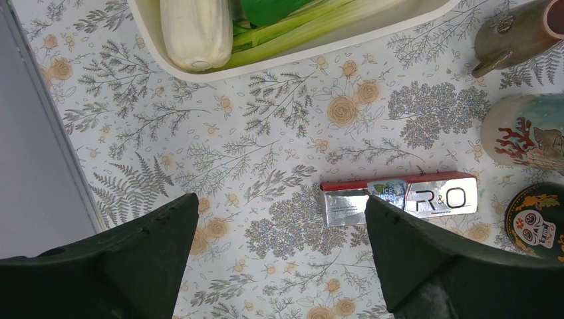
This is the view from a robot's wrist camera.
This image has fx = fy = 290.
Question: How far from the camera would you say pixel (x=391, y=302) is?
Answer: Its depth is about 11.2 centimeters.

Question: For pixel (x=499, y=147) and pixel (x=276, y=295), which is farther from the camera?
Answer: My answer is pixel (x=276, y=295).

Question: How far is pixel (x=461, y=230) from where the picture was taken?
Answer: I'd estimate 39.4 centimeters.

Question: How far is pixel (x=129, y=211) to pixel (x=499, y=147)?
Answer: About 50.4 centimeters apart.

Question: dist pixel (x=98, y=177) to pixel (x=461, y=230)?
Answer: Approximately 52.1 centimeters.

